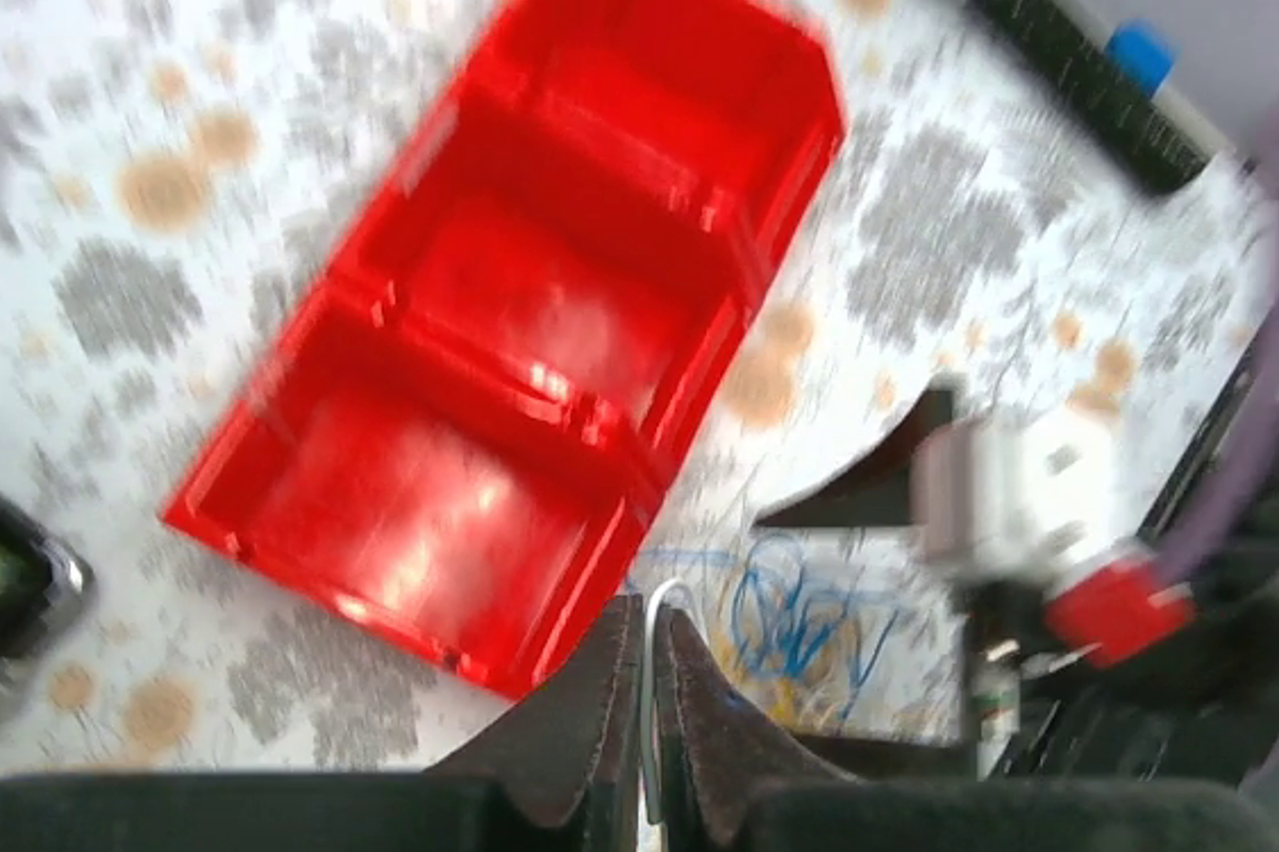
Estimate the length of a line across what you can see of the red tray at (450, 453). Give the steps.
Real size ≈ 17.6 cm
Edge pixels: (371, 205), (703, 412)
Size in the image = √((703 - 371)² + (412 - 205)²) = 391 px
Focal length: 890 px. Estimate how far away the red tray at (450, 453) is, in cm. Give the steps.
Depth = focal length · real size / size in the image = 890 · 17.6 / 391 = 40.1 cm
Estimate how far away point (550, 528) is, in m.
0.446
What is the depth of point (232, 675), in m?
0.402
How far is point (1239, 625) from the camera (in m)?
0.245
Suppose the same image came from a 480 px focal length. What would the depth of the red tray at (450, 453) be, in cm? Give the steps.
Depth = focal length · real size / size in the image = 480 · 17.6 / 391 = 21.6 cm
